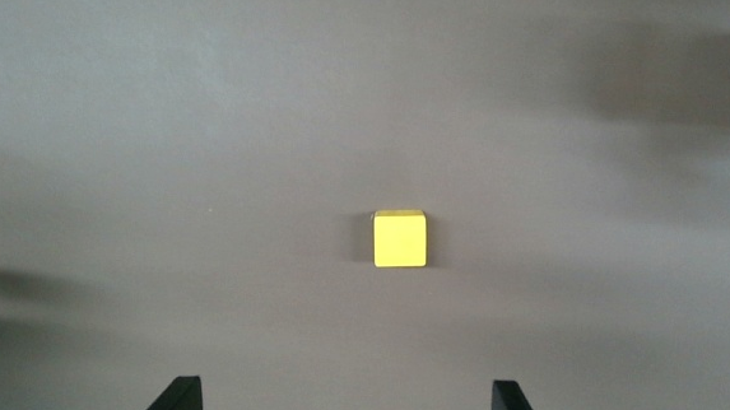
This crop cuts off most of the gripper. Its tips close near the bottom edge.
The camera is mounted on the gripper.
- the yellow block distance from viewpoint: 47 cm.
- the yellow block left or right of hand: Right.
